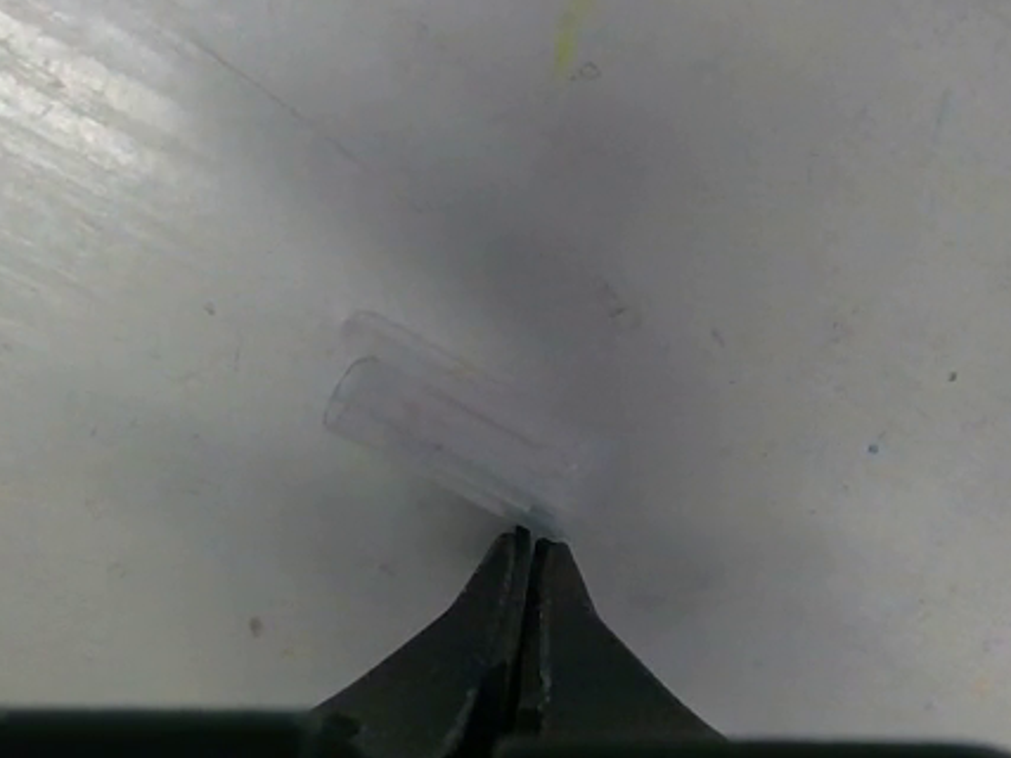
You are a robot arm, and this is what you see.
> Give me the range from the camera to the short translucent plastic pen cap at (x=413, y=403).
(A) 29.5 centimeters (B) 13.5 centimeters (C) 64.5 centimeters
B
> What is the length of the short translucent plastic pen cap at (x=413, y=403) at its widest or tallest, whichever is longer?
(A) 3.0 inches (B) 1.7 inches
B
